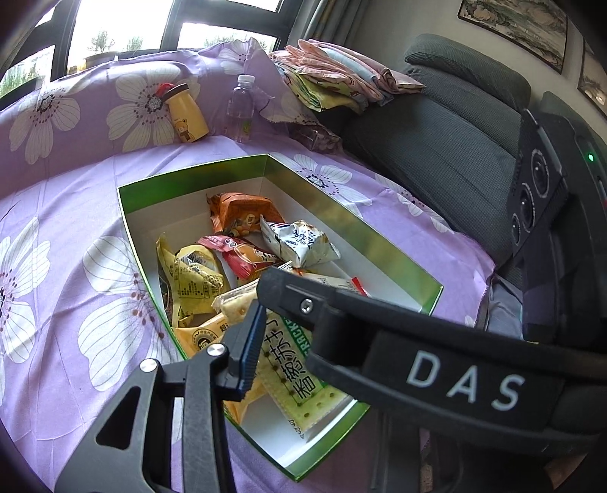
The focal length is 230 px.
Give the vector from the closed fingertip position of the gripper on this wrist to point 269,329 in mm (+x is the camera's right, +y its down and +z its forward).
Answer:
(-21, 15, 5)

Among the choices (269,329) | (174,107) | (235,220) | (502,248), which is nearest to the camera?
(269,329)

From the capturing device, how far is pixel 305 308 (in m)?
0.08

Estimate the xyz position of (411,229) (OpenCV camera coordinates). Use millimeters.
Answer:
(221, -38, 443)

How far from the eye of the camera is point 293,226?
243 mm

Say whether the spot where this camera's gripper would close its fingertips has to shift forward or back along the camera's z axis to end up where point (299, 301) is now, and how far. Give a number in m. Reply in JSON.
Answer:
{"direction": "back", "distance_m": 0.049}

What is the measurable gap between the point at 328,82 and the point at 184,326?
0.67 metres

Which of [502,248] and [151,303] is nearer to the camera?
[151,303]

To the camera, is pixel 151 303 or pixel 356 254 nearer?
pixel 151 303

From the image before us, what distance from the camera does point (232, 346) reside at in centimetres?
8.0

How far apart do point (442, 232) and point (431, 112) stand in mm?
427

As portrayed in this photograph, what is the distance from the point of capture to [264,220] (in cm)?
24.8

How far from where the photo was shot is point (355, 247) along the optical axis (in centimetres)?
25.0

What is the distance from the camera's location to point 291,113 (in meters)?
0.56

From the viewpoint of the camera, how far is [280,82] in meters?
0.50

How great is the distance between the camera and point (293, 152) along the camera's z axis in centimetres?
53.8

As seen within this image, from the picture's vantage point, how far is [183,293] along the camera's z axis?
15.5cm

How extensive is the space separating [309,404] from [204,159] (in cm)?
40.5

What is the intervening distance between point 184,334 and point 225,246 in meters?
0.09

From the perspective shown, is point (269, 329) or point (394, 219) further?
point (394, 219)

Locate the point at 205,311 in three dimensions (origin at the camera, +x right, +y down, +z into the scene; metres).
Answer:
(-0.073, 0.047, 0.158)

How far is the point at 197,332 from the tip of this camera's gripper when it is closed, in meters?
0.07

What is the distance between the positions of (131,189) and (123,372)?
0.564 feet

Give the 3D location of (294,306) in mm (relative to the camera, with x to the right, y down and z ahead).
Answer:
(-4, 21, 83)

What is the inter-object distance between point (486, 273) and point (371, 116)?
0.60 m

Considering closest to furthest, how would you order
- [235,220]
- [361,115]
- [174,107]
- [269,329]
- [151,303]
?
[269,329] → [151,303] → [235,220] → [174,107] → [361,115]

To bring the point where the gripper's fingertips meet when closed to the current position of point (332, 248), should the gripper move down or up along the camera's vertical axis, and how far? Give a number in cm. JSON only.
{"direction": "up", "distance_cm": 3.4}
